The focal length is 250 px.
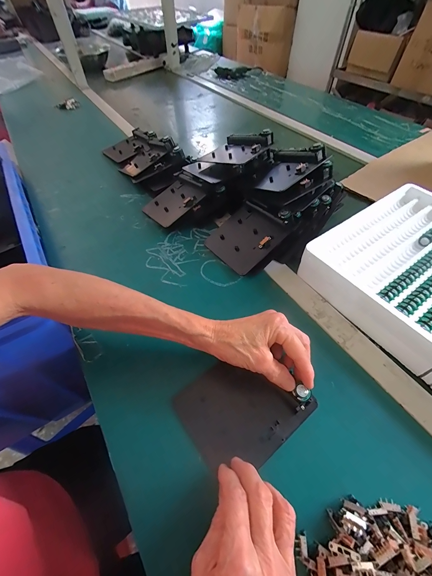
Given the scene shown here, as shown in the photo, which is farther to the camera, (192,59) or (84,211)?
(192,59)

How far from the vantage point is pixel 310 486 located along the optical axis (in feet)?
0.887

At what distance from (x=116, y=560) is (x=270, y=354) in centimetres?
45.0

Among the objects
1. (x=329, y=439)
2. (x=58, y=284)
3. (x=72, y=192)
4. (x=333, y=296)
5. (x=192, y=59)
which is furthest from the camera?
(x=192, y=59)

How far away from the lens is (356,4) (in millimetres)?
1537

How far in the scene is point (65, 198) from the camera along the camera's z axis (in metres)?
0.558

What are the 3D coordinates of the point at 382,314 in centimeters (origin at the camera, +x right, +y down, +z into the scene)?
(21.2, 3.3, 31.8)

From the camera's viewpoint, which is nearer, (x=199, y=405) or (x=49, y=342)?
(x=199, y=405)

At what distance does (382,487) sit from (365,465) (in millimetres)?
20

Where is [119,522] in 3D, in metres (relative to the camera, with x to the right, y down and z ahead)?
(-0.164, 0.400, 0.426)

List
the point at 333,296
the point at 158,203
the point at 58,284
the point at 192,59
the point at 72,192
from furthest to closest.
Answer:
the point at 192,59 > the point at 72,192 > the point at 158,203 > the point at 333,296 > the point at 58,284

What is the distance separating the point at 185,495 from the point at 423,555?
0.199 metres

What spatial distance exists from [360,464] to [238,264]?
0.292 meters

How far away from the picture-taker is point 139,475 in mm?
252

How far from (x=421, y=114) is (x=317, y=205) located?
6.243 feet

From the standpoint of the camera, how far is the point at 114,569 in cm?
39.3

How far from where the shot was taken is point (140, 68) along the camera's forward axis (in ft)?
4.121

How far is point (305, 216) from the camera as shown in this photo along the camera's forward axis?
42.8 centimetres

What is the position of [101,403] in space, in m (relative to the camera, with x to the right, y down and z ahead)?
(-0.135, 0.136, 0.294)

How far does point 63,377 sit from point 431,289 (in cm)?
61.3

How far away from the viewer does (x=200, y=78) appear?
3.859 feet

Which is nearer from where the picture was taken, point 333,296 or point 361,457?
point 361,457

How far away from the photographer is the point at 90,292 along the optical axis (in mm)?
264
